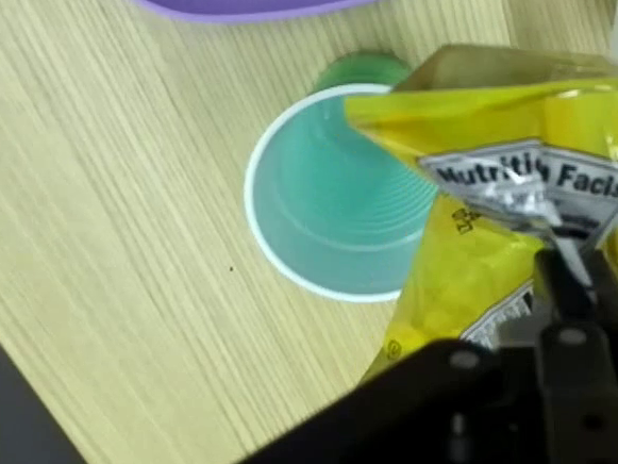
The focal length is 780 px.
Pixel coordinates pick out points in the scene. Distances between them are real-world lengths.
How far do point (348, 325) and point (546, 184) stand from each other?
1.044 feet

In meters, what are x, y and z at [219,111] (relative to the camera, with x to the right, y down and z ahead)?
(-0.045, -0.063, 0.414)

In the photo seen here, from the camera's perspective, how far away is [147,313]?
1.550ft

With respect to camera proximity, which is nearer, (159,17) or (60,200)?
(159,17)

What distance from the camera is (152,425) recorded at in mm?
509

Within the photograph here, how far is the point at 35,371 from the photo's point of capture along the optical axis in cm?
49.6

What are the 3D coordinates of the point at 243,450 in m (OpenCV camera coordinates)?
(-0.041, 0.141, 0.515)

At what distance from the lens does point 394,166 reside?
39.8cm

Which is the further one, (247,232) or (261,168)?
(247,232)

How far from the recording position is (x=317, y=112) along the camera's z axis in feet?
1.13

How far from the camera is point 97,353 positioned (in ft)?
1.60

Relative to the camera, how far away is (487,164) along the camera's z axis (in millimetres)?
162

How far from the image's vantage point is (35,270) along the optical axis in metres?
0.46

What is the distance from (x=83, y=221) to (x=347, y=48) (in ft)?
0.57

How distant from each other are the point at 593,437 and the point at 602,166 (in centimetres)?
8.1

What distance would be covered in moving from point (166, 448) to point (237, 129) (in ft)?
0.73

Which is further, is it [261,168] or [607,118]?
[261,168]

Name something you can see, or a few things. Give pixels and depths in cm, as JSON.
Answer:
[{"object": "green cup", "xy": [324, 206], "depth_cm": 35.9}]
